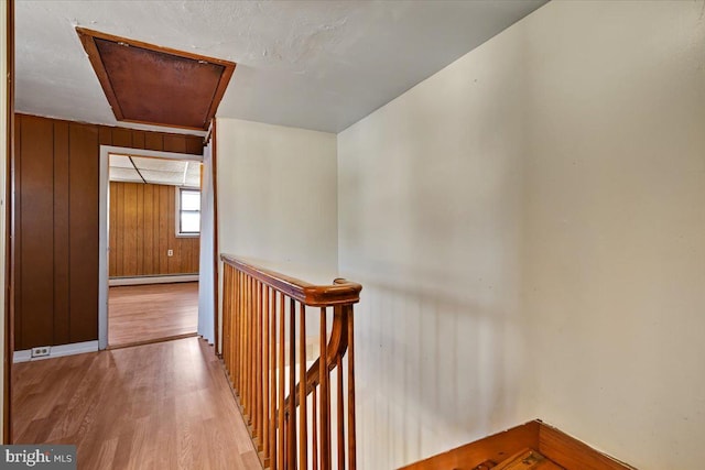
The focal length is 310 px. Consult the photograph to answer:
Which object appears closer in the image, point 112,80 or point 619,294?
point 619,294

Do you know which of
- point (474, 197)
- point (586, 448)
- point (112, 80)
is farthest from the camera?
point (112, 80)

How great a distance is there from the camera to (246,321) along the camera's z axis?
1.78 meters

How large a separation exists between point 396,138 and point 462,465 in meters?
2.04

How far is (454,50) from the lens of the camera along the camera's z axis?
1.70m

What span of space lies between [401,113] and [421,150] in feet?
1.25

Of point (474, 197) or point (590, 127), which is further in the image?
point (474, 197)

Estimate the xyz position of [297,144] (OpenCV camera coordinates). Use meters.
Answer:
(-0.54, -0.89, 3.07)

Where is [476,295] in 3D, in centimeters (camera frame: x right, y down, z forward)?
(68, 33, 171)

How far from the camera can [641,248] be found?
3.58 feet

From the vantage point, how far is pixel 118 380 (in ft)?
7.48

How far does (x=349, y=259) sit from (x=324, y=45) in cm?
187

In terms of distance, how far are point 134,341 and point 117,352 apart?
0.26 metres

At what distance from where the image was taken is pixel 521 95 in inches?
58.2

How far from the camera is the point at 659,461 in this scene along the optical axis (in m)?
1.04

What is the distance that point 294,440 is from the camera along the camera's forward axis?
111 centimetres

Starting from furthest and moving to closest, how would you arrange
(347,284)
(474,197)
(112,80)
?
(112,80) > (474,197) > (347,284)

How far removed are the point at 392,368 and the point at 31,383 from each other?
263 centimetres

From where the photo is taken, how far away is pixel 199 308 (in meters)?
3.30

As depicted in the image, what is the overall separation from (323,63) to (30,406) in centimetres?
278

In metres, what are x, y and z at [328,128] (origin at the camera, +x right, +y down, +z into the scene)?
(-0.23, -1.05, 3.05)

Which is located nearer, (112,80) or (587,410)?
(587,410)

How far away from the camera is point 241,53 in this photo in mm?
1719
